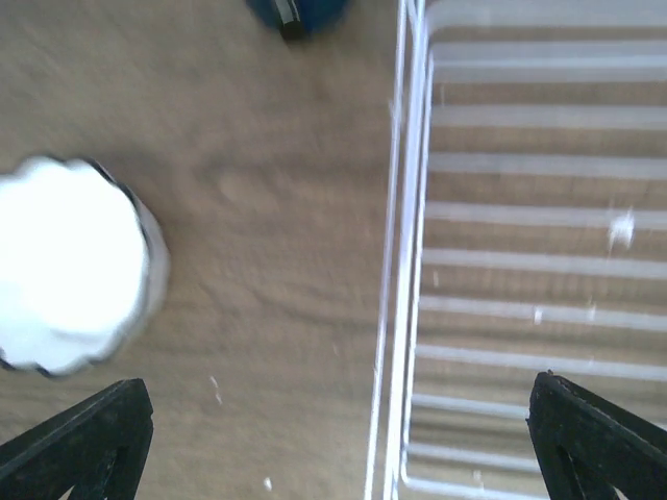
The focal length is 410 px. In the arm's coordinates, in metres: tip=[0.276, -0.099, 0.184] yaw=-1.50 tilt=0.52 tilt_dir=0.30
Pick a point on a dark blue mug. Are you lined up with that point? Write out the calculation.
Dark blue mug: at (297, 20)
Going straight down, the gripper lands at: (375, 323)
Gap right in the picture ~ -0.037 m
Gap up in the picture ~ 0.172 m
Picture right, in the arm's axes = (cos(yaw), sin(yaw)) = (cos(-1.50), sin(-1.50)) = (0.071, -0.997)
Picture up, in the arm's axes = (-sin(yaw), cos(yaw)) = (0.997, 0.071)
Move = gap right * picture right + gap up * picture up = -0.037 * (0.071, -0.997) + 0.172 * (0.997, 0.071) = (0.169, 0.049) m
Goal = tip + move = (0.276, -0.099) + (0.169, 0.049) = (0.445, -0.050) m
Length of the move = sqrt(0.169**2 + 0.049**2) = 0.176 m
Lined up (within 0.02 m)? 0.176 >= 0.02, so no
